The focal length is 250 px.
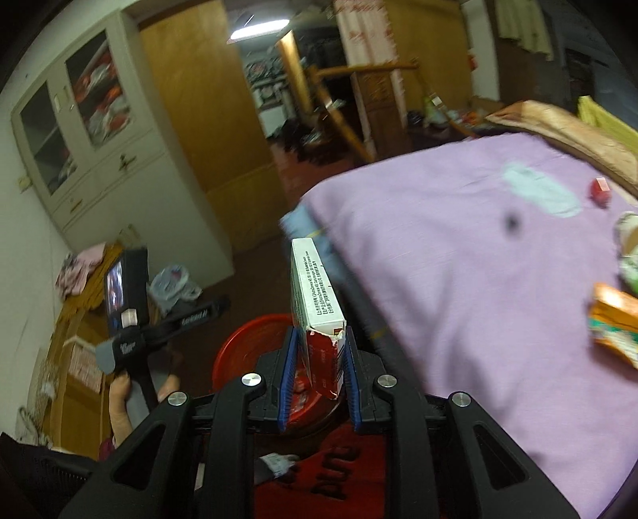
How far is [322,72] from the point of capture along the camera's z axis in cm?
66.1

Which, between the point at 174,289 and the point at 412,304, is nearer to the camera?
the point at 412,304

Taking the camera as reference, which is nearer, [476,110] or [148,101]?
[148,101]

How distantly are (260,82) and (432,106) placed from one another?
12.312 ft

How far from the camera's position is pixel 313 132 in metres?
3.148

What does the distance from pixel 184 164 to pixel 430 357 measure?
1479 millimetres

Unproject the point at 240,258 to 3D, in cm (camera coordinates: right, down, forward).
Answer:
(-53.8, -9.8, 159.7)

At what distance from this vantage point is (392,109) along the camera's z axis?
32.75 inches

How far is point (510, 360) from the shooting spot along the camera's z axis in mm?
122

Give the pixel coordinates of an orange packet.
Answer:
(614,323)

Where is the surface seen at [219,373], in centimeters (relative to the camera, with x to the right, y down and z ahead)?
(-17.7, 17.5, 38.0)

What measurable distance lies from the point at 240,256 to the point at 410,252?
153.6 centimetres

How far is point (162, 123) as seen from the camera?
2.921 feet

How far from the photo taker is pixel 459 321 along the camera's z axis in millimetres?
155

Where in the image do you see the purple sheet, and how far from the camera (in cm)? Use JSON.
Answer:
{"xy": [459, 280], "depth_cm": 17.8}

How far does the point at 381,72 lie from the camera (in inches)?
28.63

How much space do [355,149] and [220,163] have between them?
1.025m

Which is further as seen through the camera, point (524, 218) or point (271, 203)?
point (271, 203)

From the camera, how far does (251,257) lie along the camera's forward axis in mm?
1572
